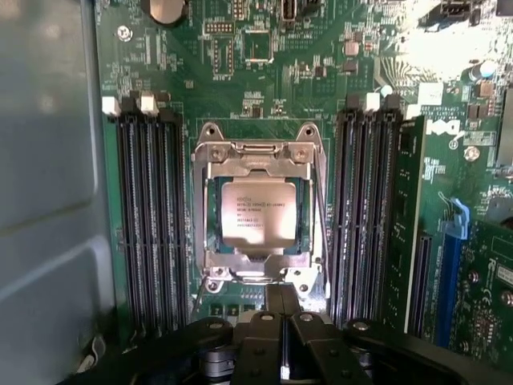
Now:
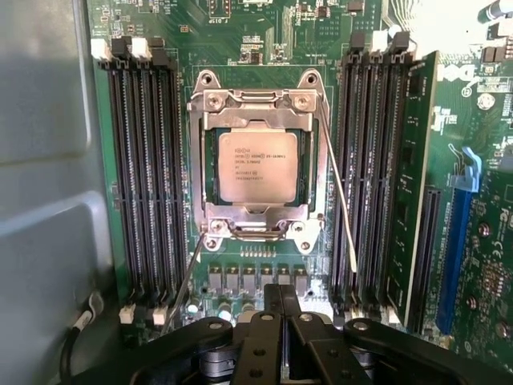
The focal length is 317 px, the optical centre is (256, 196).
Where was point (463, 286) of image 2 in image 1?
[456, 329]
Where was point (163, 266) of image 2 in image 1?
[165, 307]
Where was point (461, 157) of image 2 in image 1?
[450, 204]
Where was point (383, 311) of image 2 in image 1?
hidden
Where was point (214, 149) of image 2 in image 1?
[216, 197]
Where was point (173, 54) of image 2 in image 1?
[178, 107]
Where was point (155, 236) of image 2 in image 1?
[158, 278]
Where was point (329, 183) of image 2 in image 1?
[326, 228]
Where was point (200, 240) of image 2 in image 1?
[203, 283]
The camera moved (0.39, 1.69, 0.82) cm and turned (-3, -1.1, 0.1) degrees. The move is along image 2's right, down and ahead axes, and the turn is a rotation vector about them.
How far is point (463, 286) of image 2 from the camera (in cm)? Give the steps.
Match in image 1: (456, 329)
Lens distortion: small
With the camera's turn undone = (456, 329) rotated by (3, 1.1, -0.1) degrees = (461, 311)
Shift in y = 311 - 286 = 25 px
Pixels from centre = 311 - 196 = 115 px
Depth = (focal length · move down - pixels from centre · move ahead) / shift = (317 · 1.69 - 115 · 0.82) / 25 = (535.73 - 94.3) / 25 = 441.43 / 25 = 17.7 cm
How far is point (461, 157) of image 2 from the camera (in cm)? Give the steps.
Match in image 1: (450, 204)
Lens distortion: small
With the camera's turn undone = (450, 204) rotated by (3, 1.1, -0.1) degrees = (458, 187)
Shift in y = 187 - 157 = 30 px
Pixels from centre = 187 - 196 = -9 px
Depth = (focal length · move down - pixels from centre · move ahead) / shift = (317 · 1.69 - (-9) · 0.82) / 30 = (535.73 - (-7.38)) / 30 = 543.11 / 30 = 18.1 cm
